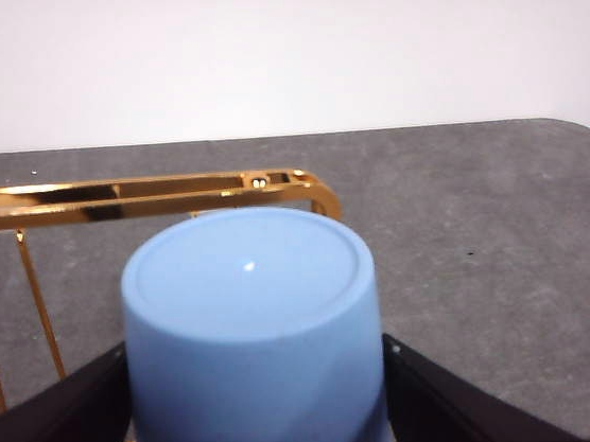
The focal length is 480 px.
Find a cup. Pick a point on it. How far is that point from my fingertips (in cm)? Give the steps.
Where the fingertips would meet: at (258, 352), depth: about 13.3 cm
Cup: at (252, 313), depth: about 9.2 cm
Forward = object depth - fingertip depth = 9.2 - 13.3 = -4.1 cm
Right of the fingertips: about -0.1 cm
Down from the fingertips: about -1.6 cm
Straight-line distance = sqrt(forward^2 + right^2 + down^2) = sqrt((-4.1)^2 + (-0.1)^2 + (-1.6)^2) = 4.4 cm
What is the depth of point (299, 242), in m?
0.110
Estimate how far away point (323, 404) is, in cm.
9.4
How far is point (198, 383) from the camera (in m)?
0.090
